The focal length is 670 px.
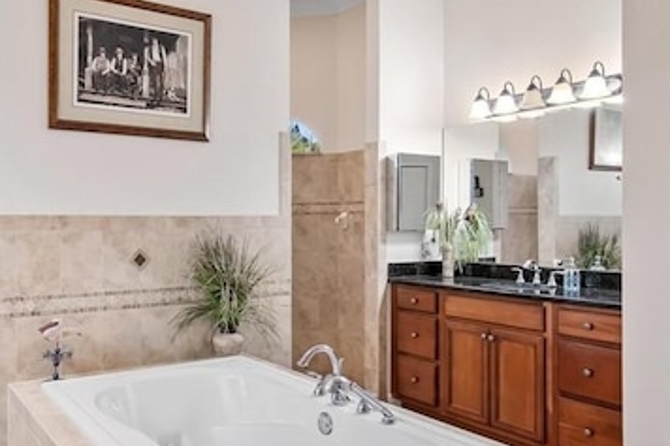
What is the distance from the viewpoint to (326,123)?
15.6 feet

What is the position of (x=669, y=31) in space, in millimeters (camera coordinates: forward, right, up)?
(2664, 1334, 764)

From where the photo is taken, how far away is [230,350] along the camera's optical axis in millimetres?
3387

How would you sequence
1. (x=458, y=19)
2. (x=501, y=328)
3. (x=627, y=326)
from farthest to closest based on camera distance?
1. (x=458, y=19)
2. (x=501, y=328)
3. (x=627, y=326)

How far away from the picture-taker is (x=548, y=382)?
3152 mm

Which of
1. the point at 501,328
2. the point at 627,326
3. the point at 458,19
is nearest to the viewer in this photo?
the point at 627,326

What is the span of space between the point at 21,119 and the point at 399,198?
2.15 meters

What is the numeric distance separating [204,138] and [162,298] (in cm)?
83

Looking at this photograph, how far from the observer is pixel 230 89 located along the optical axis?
3.58 metres

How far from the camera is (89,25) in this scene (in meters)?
3.16

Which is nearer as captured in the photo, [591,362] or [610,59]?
[591,362]

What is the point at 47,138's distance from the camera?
3.07 m

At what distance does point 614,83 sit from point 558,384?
1.58 metres

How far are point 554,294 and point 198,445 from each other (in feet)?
5.90

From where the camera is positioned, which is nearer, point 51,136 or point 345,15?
point 51,136

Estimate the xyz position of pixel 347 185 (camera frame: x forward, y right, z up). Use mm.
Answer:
(4482, 85, 247)

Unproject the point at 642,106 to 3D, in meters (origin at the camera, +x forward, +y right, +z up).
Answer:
(2.75, 1.27, 0.48)

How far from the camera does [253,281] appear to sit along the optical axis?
358 cm

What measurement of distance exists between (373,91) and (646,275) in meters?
2.10

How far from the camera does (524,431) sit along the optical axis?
329cm

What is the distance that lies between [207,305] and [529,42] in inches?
93.9

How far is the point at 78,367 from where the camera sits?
3158 millimetres
